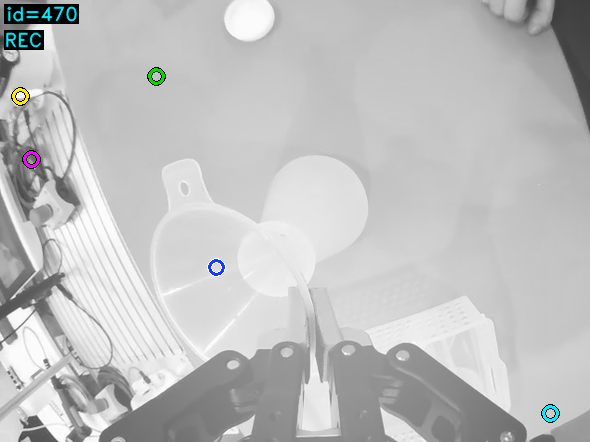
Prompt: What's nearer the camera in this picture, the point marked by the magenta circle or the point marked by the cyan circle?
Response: point marked by the cyan circle

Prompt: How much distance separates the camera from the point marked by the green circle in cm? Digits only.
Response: 35.6

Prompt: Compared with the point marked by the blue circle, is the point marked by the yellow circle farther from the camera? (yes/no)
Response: yes

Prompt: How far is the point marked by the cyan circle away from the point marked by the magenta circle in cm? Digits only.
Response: 110.5

